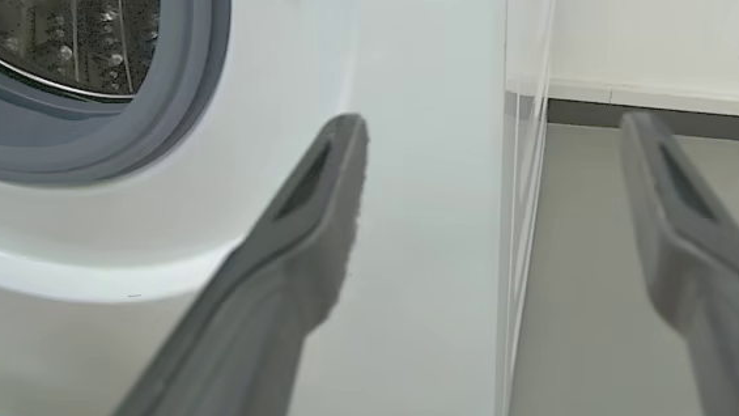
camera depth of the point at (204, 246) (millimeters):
427
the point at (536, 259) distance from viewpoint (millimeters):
757
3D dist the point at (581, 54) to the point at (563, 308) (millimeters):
373
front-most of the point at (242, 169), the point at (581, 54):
point at (242, 169)
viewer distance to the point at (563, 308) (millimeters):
705
